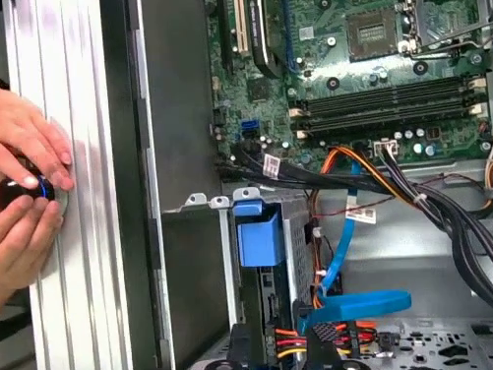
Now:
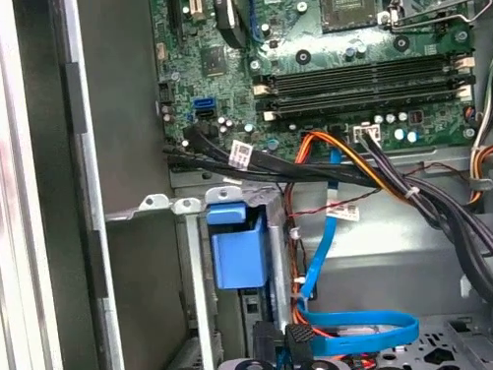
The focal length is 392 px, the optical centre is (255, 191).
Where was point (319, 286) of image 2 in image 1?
[346, 283]
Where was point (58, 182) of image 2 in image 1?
[129, 183]
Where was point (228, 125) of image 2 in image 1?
[268, 142]
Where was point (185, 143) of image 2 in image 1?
[233, 157]
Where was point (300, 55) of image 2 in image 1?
[330, 82]
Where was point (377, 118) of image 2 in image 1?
[396, 134]
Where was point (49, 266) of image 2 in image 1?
[121, 243]
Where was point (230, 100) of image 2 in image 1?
[271, 122]
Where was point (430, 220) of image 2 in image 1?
[437, 224]
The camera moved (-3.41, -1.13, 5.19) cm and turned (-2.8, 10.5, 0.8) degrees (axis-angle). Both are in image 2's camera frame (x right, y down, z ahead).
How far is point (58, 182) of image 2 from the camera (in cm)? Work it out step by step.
Match in image 1: (129, 183)
Lens distortion: small
With the camera's turn undone = (129, 183) rotated by (2.8, -10.5, -0.8) degrees = (43, 165)
Disparity in y = 165 - 182 = -17 px
Pixels from centre = 165 - 191 = -26 px
Depth = (focal length * move down - pixels from centre * move ahead) / disparity = (392 * (-1.13) - (-26) * 5.19) / (-17) = (-442.96 - (-134.94)) / (-17) = -308.02 / (-17) = 18.1 cm
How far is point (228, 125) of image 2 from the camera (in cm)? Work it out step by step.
Match in image 1: (268, 142)
Lens distortion: small
With the camera's turn undone = (268, 142) rotated by (2.8, -10.5, -0.8) degrees = (195, 122)
Disparity in x = 195 - 228 = -33 px
Pixels from centre = 195 - 255 = -60 px
Depth = (focal length * move right - pixels from centre * move ahead) / disparity = (392 * (-3.41) - (-60) * 5.19) / (-33) = (-1336.72 - (-311.4)) / (-33) = -1025.32 / (-33) = 31.1 cm
